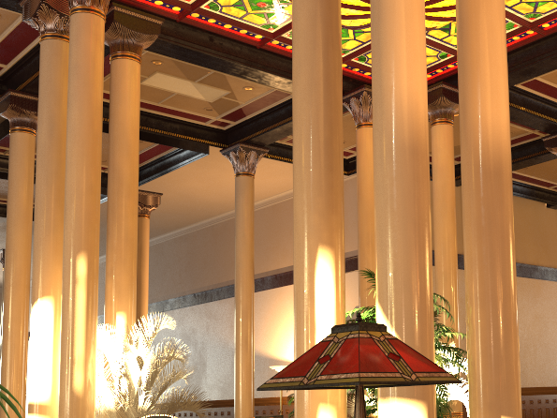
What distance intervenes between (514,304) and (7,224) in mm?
9439

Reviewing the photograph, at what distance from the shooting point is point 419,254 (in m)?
4.79

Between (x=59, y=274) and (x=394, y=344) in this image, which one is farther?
(x=59, y=274)

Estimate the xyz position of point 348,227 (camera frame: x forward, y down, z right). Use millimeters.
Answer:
(18302, 408, 1586)

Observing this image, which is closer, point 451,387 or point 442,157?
point 451,387

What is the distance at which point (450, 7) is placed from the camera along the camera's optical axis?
966 centimetres

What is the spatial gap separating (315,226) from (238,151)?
393 inches

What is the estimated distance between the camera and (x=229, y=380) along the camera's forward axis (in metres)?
21.4

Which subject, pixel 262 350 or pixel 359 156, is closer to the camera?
pixel 359 156

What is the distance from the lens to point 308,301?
5.41m

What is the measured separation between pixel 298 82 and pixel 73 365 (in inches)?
165

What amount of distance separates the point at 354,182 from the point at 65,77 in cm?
937

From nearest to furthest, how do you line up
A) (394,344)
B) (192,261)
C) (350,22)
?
(394,344), (350,22), (192,261)

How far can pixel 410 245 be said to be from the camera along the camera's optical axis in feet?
15.7

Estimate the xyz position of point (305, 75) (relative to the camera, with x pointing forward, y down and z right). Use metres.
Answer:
(5.78, -0.91, 0.19)

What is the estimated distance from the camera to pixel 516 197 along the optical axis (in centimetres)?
1951

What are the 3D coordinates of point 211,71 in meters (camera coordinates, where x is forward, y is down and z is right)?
(13.03, -2.06, -1.01)

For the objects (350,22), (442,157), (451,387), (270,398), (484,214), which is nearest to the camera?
(484,214)

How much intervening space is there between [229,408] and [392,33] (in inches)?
683

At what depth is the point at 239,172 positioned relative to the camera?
50.7 ft

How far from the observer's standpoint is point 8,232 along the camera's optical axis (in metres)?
12.8

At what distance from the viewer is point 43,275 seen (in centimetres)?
937

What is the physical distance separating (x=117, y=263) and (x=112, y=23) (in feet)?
9.37
